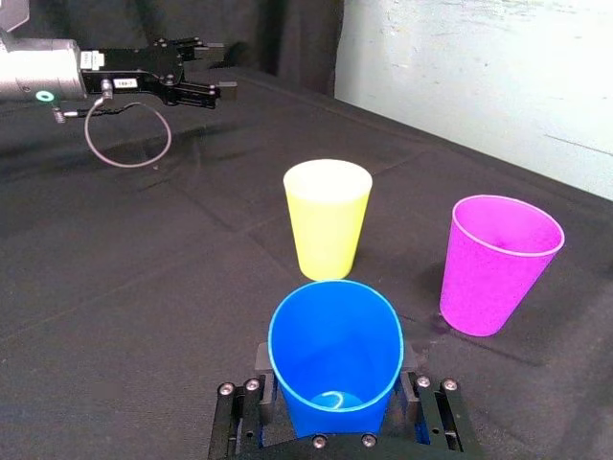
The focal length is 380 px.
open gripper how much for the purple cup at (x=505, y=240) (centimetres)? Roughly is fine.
That'd be about 6 cm.
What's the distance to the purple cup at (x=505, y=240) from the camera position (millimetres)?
265 mm, roughly.
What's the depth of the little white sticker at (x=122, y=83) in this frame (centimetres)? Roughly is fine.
It's roughly 38 cm from the lens.
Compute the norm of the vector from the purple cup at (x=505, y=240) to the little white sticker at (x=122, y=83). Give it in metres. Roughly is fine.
About 0.38 m.
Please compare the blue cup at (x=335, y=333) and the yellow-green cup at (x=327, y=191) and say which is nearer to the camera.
It's the blue cup.
